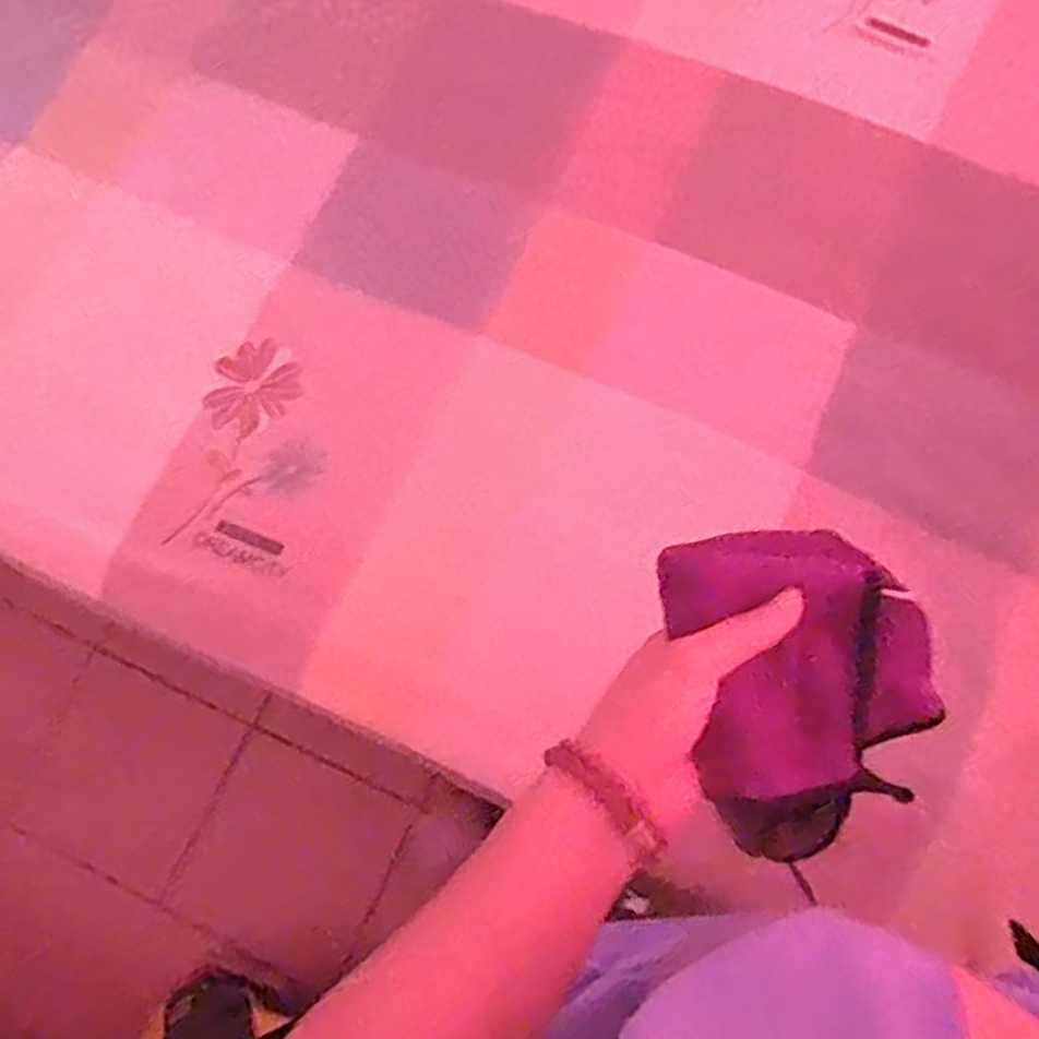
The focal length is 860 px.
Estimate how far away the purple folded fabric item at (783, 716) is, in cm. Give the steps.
Edge pixels: (795, 530), (795, 863)
Actual size ≈ 16.4 cm
Apparent size = 863 − 530 = 333 px
Depth = focal length × actual size / apparent size = 860 × 16.4 / 333 = 42.4 cm
